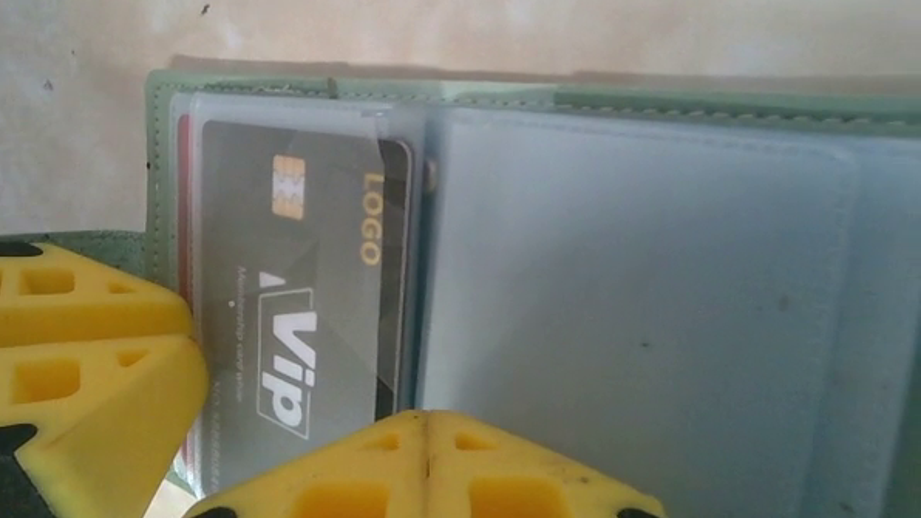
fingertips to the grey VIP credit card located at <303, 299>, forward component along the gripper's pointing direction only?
25 millimetres.
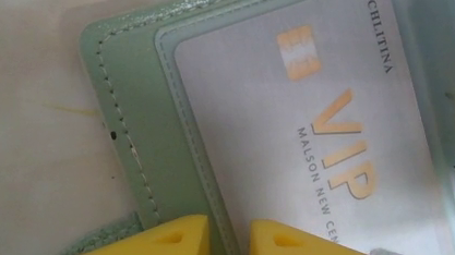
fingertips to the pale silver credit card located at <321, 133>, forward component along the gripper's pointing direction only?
15 millimetres.
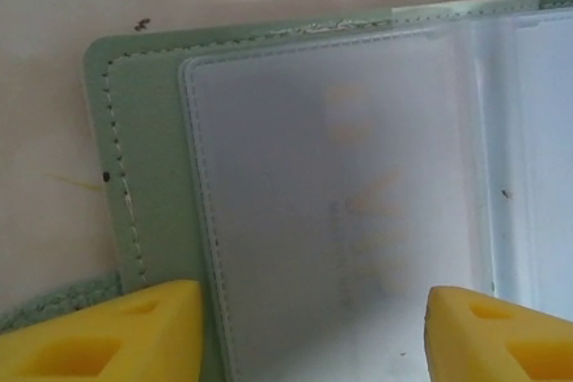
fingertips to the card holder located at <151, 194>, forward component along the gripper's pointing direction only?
5 millimetres.
